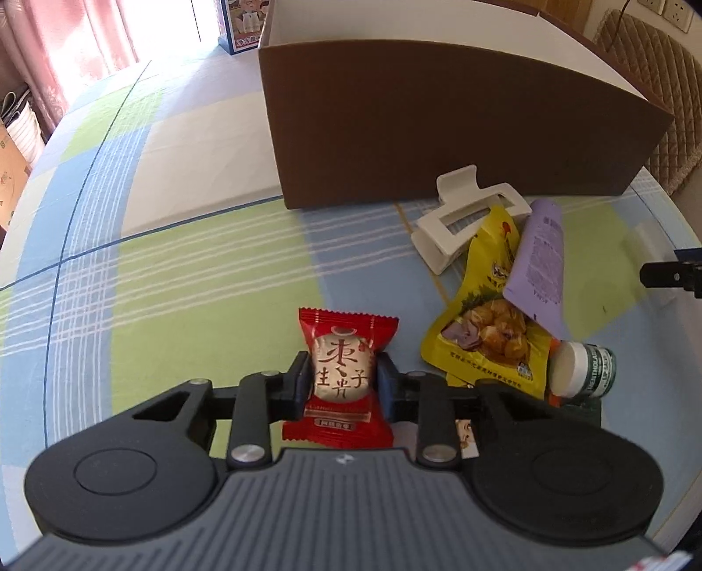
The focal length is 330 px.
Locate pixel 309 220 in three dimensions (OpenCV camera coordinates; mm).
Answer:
(-25, -42, 227)

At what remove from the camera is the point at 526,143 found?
7.45 inches

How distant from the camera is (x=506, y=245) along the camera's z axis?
0.186m

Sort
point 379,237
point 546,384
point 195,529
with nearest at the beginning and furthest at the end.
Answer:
1. point 195,529
2. point 546,384
3. point 379,237

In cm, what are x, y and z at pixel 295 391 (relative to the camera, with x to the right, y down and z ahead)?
(-1.7, 3.8, 10.7)

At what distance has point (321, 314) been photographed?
153 mm

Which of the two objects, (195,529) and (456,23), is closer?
(195,529)

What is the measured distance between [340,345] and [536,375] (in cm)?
11.5

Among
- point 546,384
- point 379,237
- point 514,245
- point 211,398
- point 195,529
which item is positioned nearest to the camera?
point 195,529

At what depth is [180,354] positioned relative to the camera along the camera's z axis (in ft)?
0.582

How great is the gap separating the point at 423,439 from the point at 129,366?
0.189 metres

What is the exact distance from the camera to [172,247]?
0.711 ft

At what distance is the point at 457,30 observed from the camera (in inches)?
12.13

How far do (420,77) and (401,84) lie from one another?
0.036ft

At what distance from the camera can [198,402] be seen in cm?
8.1

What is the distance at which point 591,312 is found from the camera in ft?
0.613

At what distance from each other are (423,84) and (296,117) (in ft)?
0.232

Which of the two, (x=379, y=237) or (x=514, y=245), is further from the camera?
(x=379, y=237)

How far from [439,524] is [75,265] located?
0.989 feet

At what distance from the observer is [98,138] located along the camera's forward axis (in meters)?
0.298

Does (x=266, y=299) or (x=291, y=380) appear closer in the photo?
(x=291, y=380)

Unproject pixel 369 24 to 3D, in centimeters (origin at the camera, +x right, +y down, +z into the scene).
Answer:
(2.9, -30.0, 29.7)

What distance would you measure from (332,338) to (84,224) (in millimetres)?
262
